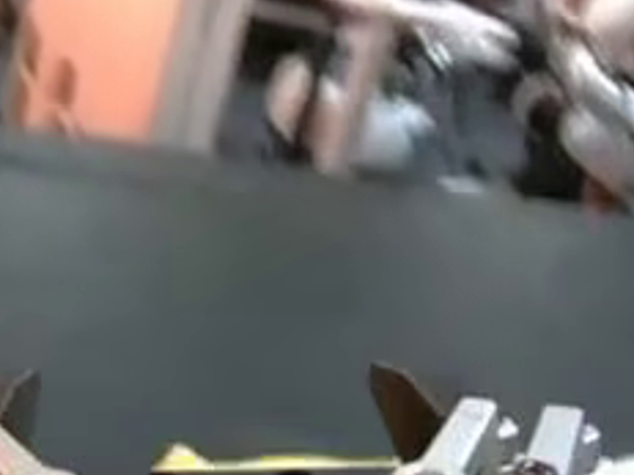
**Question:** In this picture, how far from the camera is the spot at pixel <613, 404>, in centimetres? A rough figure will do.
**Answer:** About 50 centimetres

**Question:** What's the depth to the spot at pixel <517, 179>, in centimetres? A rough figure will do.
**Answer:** About 259 centimetres

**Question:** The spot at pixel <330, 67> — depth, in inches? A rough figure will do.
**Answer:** About 103 inches

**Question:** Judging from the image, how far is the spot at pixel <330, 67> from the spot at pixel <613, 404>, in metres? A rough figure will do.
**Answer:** About 2.18 metres

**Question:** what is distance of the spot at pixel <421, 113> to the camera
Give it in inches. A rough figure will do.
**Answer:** About 126 inches

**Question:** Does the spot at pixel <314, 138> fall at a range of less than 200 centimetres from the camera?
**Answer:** No

